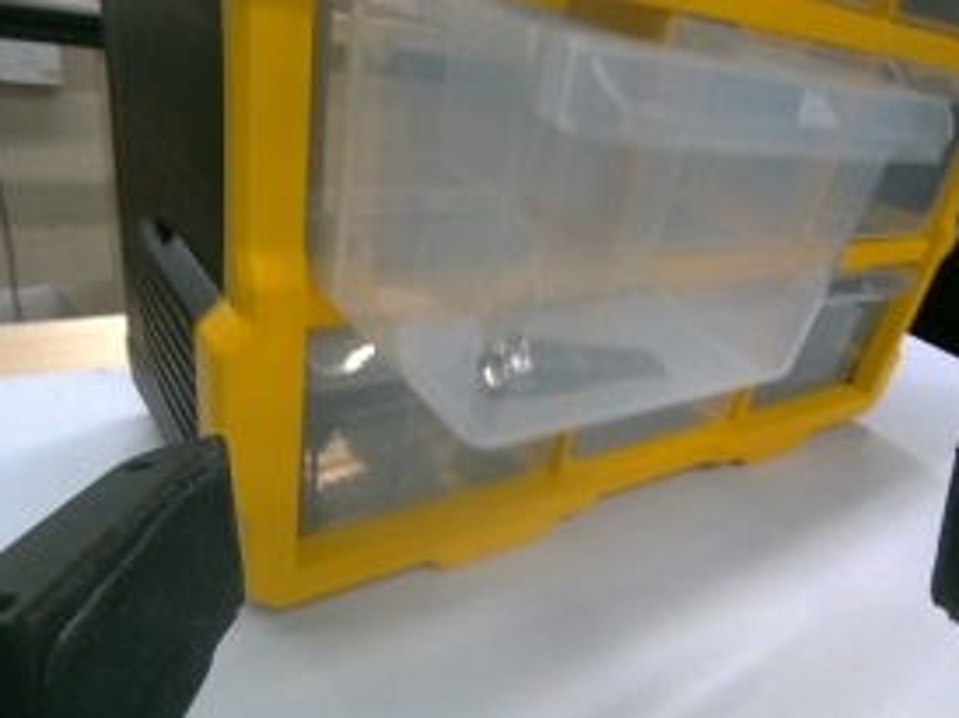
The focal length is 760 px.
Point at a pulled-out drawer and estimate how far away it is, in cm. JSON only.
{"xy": [593, 225], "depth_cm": 15.2}
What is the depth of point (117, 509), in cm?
7.4
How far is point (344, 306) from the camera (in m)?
0.191
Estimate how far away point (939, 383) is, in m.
0.562
